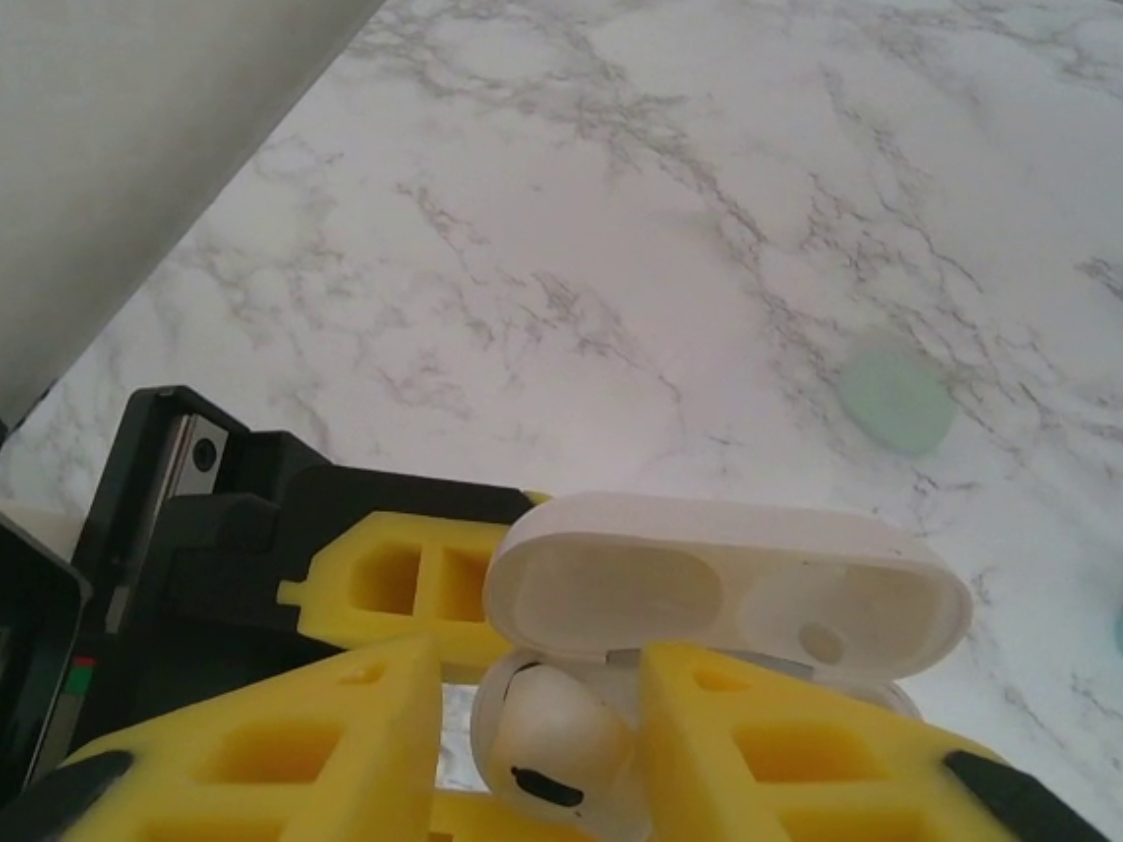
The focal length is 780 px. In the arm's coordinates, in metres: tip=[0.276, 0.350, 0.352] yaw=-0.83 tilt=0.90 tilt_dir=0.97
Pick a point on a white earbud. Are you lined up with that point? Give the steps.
White earbud: at (545, 748)
Where the gripper would land if it went straight down: (551, 673)
Error right in the picture ≈ 0.000 m
Error up in the picture ≈ -0.008 m
Picture right, in the arm's axes = (cos(yaw), sin(yaw)) = (cos(-0.83), sin(-0.83)) = (0.675, -0.738)
Picture up, in the arm's axes = (-sin(yaw), cos(yaw)) = (0.738, 0.675)
Move = error right * picture right + error up * picture up = 0.000 * (0.675, -0.738) + (-0.008) * (0.738, 0.675) = (-0.006, -0.005) m
New position = tip + move = (0.276, 0.350) + (-0.006, -0.005) = (0.270, 0.345) m
Length of the move = sqrt((-0.006)^2 + (-0.005)^2) = 0.008 m
Lined up (within 0.02 m)? 0.008 < 0.02, so yes
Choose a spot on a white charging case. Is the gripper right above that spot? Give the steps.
White charging case: at (732, 591)
Where the gripper would land if it went straight down: (551, 673)
Error right in the picture ≈ 0.024 m
Error up in the picture ≈ 0.010 m
Picture right, in the arm's axes = (cos(yaw), sin(yaw)) = (cos(-0.83), sin(-0.83)) = (0.675, -0.738)
Picture up, in the arm's axes = (-sin(yaw), cos(yaw)) = (0.738, 0.675)
Move = error right * picture right + error up * picture up = 0.024 * (0.675, -0.738) + 0.010 * (0.738, 0.675) = (0.024, -0.011) m
New position = tip + move = (0.276, 0.350) + (0.024, -0.011) = (0.300, 0.339) m
Length of the move = sqrt(0.024^2 + (-0.011)^2) = 0.026 m
Lined up (within 0.02 m)? 0.026 >= 0.02, so no
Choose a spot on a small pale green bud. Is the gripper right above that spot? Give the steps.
Small pale green bud: at (895, 400)
Where the gripper would land if it went straight down: (551, 673)
Error right in the picture ≈ 0.104 m
Error up in the picture ≈ 0.153 m
Picture right, in the arm's axes = (cos(yaw), sin(yaw)) = (cos(-0.83), sin(-0.83)) = (0.675, -0.738)
Picture up, in the arm's axes = (-sin(yaw), cos(yaw)) = (0.738, 0.675)
Move = error right * picture right + error up * picture up = 0.104 * (0.675, -0.738) + 0.153 * (0.738, 0.675) = (0.183, 0.027) m
New position = tip + move = (0.276, 0.350) + (0.183, 0.027) = (0.459, 0.377) m
Length of the move = sqrt(0.183^2 + 0.027^2) = 0.185 m
Lined up (within 0.02 m)? 0.185 >= 0.02, so no
